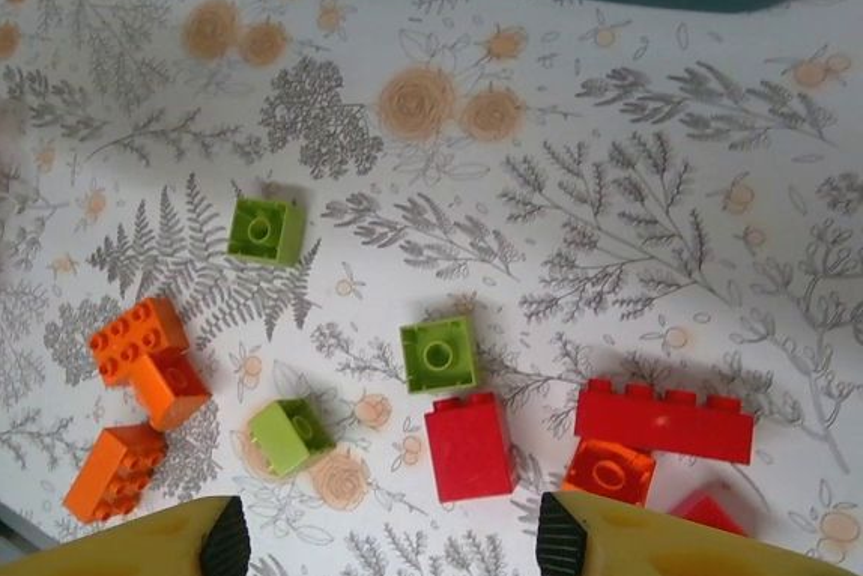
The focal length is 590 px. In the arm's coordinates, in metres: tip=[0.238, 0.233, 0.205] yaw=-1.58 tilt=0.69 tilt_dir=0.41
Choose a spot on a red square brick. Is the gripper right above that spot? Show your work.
Red square brick: pixel (468, 450)
Where the gripper would land: (516, 445)
Gap right in the picture ~ -0.018 m
Gap up in the picture ~ 0.000 m
Picture right, in the arm's axes = (cos(yaw), sin(yaw)) = (cos(-1.58), sin(-1.58)) = (-0.009, -1.000)
Picture up, in the arm's axes = (-sin(yaw), cos(yaw)) = (1.000, -0.009)
Move = gap right * picture right + gap up * picture up = -0.018 * (-0.009, -1.000) + 0.000 * (1.000, -0.009) = (0.000, 0.018) m
Target = tip + move = (0.238, 0.233) + (0.000, 0.018) = (0.238, 0.251) m
Length of the move = sqrt(0.000**2 + 0.018**2) = 0.018 m
Lined up (within 0.02 m)? 0.018 < 0.02, so yes
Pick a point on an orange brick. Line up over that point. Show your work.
Orange brick: pixel (608, 469)
Where the gripper would land: (516, 445)
Gap right in the picture ~ 0.037 m
Gap up in the picture ~ -0.010 m
Picture right, in the arm's axes = (cos(yaw), sin(yaw)) = (cos(-1.58), sin(-1.58)) = (-0.009, -1.000)
Picture up, in the arm's axes = (-sin(yaw), cos(yaw)) = (1.000, -0.009)
Move = gap right * picture right + gap up * picture up = 0.037 * (-0.009, -1.000) + (-0.010) * (1.000, -0.009) = (-0.010, -0.037) m
Target = tip + move = (0.238, 0.233) + (-0.010, -0.037) = (0.228, 0.196) m
Length of the move = sqrt((-0.010)**2 + (-0.037)**2) = 0.038 m
Lined up to begin with (within 0.02 m)? 0.038 >= 0.02, so no
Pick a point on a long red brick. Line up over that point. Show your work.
Long red brick: pixel (663, 421)
Where the gripper would land: (516, 445)
Gap right in the picture ~ 0.059 m
Gap up in the picture ~ 0.011 m
Picture right, in the arm's axes = (cos(yaw), sin(yaw)) = (cos(-1.58), sin(-1.58)) = (-0.009, -1.000)
Picture up, in the arm's axes = (-sin(yaw), cos(yaw)) = (1.000, -0.009)
Move = gap right * picture right + gap up * picture up = 0.059 * (-0.009, -1.000) + 0.011 * (1.000, -0.009) = (0.010, -0.059) m
Target = tip + move = (0.238, 0.233) + (0.010, -0.059) = (0.248, 0.174) m
Length of the move = sqrt(0.010**2 + (-0.059)**2) = 0.060 m
Lined up to begin with (within 0.02 m)? 0.060 >= 0.02, so no
